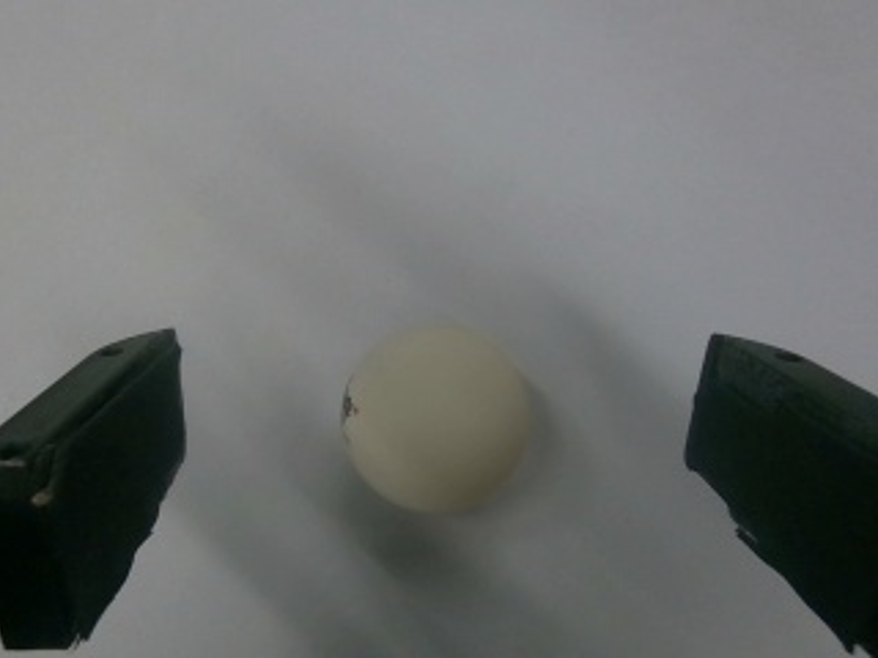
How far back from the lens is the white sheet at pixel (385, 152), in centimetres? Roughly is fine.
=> Around 18 centimetres.
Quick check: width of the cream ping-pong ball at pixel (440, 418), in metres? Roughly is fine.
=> Around 0.04 metres, I'd say.
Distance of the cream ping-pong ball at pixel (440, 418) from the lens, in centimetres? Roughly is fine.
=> The camera is 11 centimetres from the cream ping-pong ball at pixel (440, 418).
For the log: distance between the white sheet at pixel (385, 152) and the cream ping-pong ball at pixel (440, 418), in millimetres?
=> approx 94 millimetres
